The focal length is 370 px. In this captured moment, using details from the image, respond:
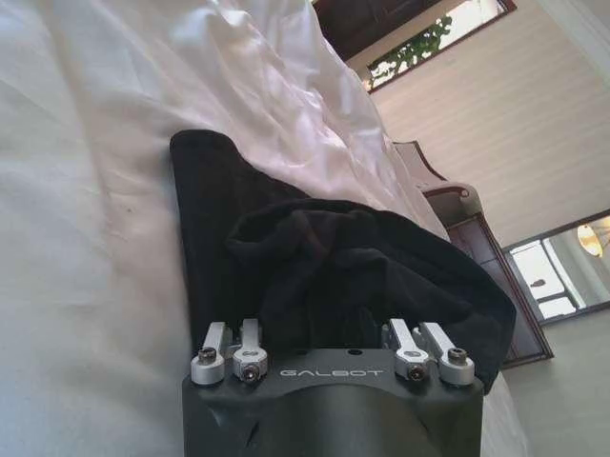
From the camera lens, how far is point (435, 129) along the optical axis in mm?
3872

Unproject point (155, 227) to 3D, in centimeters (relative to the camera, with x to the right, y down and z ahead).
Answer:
(-7.0, -0.2, 18.0)

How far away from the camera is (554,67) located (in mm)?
3444

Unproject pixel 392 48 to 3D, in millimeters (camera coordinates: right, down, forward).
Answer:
(1221, -2462, 4951)

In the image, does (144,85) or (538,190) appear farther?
(538,190)

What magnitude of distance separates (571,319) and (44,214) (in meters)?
3.54

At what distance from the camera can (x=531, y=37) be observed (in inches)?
142.63

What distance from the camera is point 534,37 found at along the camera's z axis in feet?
11.83

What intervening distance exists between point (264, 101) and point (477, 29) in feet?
14.84

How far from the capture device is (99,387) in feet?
0.42

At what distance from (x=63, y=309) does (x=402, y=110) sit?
439.0cm

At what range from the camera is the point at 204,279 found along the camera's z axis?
0.18 meters

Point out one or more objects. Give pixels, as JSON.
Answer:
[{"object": "T-shirt", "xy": [315, 257]}]

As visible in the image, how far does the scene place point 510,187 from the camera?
335.4 centimetres

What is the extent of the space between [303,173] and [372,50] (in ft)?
17.17

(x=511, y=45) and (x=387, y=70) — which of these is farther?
(x=387, y=70)

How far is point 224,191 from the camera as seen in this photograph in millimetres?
209
